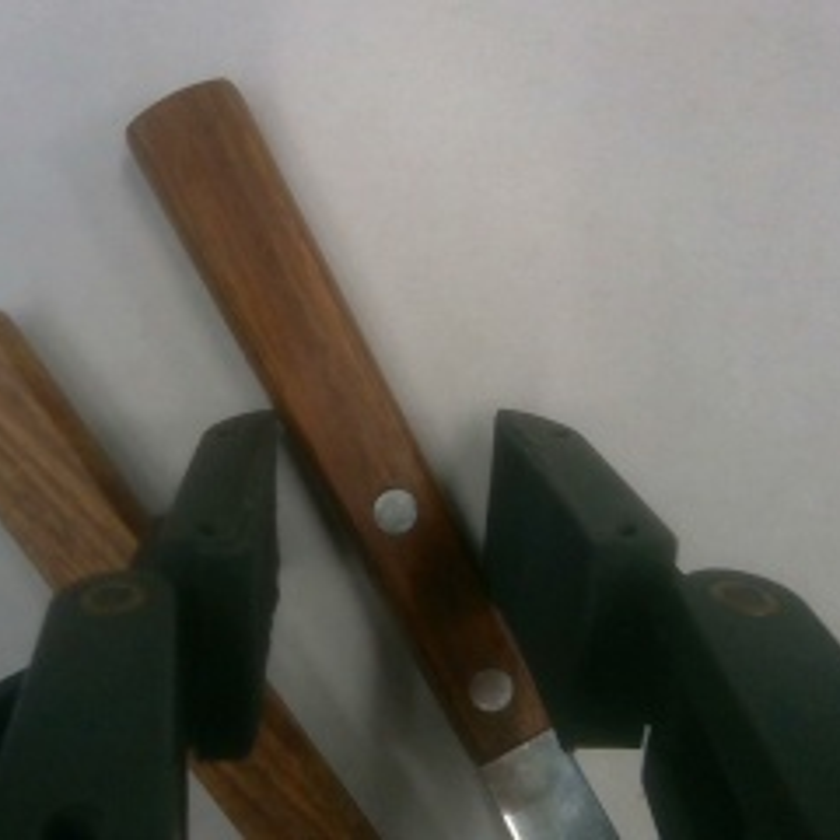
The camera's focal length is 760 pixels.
depth reading for the wooden handle seen at (197, 145):
10.0 centimetres
the wooden handle seen at (197, 145) size along longest axis:
9.3 centimetres
